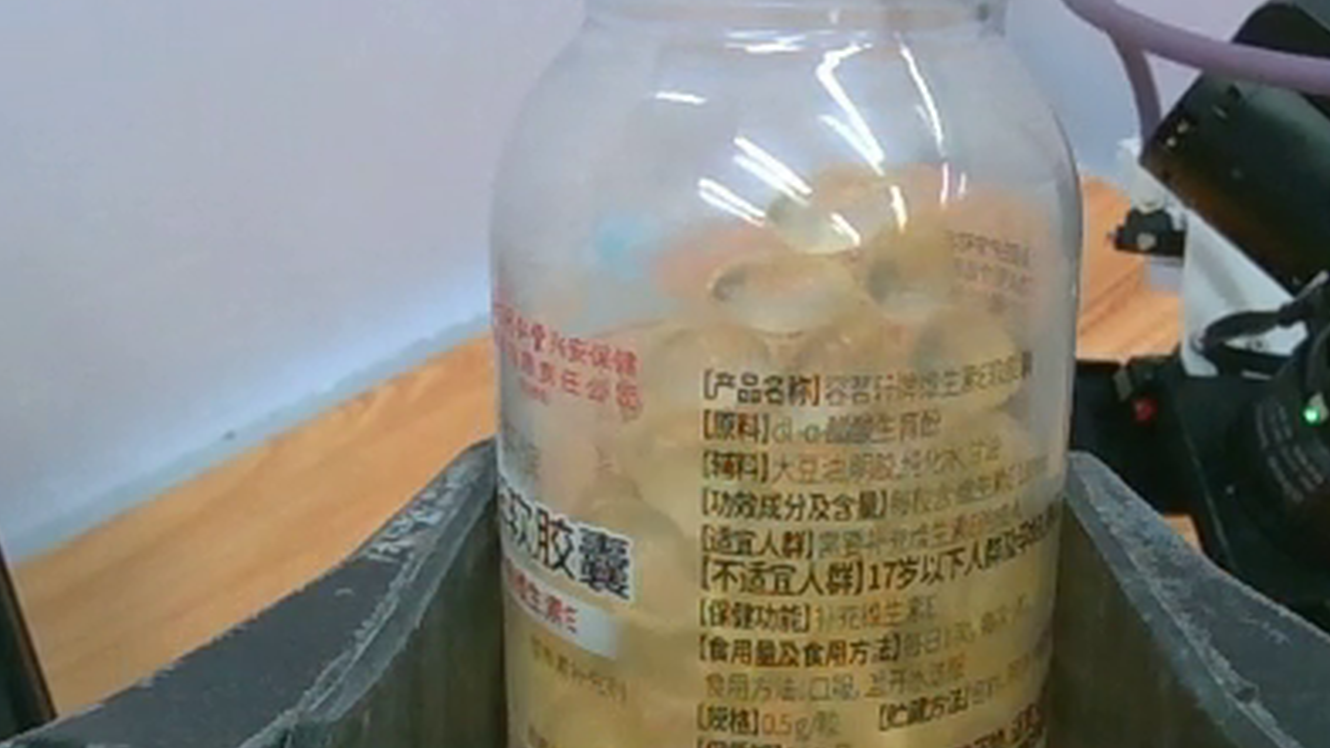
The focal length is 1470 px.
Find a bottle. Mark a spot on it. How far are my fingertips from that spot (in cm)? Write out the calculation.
Where the fingertips would meet: pixel (790, 483), depth ~ 14.9 cm
Bottle: pixel (783, 401), depth ~ 10.5 cm
Ahead = object depth - fingertip depth = 10.5 - 14.9 = -4.4 cm
Right of the fingertips ~ 0.0 cm
Down from the fingertips ~ -1.1 cm
Distance = sqrt(ahead**2 + right**2 + down**2) = sqrt((-4.4)**2 + 0.0**2 + (-1.1)**2) = 4.5 cm
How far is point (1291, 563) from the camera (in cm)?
39.3
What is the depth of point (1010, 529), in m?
0.116
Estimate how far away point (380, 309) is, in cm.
73.3
